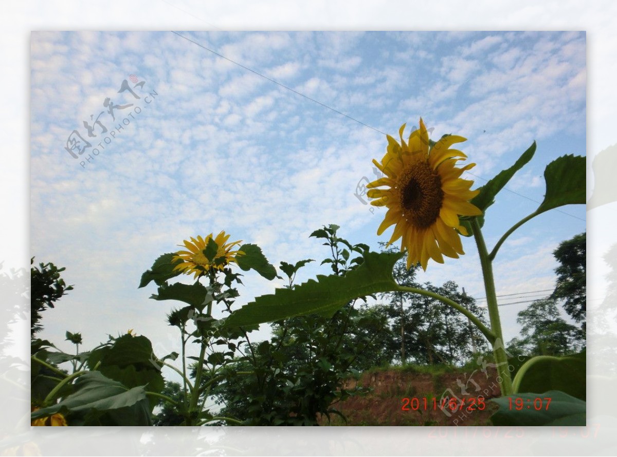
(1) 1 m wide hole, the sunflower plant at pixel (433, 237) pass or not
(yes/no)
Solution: yes
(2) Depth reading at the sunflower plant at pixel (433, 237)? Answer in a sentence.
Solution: I'd say 1.66 m.
